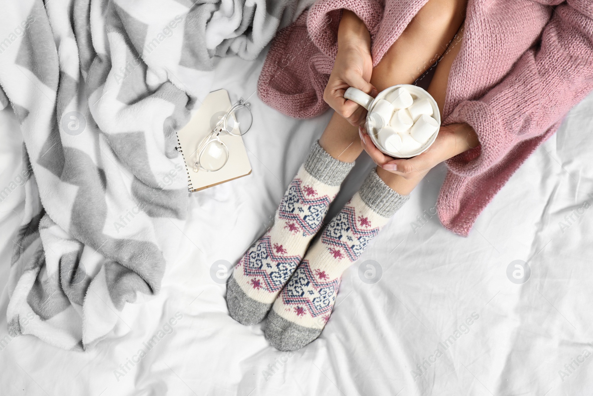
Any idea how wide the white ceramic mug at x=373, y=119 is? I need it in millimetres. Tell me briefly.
I'd estimate 80 millimeters.
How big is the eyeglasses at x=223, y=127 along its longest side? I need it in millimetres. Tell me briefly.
136 millimeters or so.
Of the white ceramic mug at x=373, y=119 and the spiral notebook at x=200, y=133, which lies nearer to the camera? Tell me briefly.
The white ceramic mug sits closer.
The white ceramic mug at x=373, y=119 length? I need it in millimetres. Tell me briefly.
Maybe 115 millimeters.
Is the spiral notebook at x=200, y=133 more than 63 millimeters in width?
Yes.
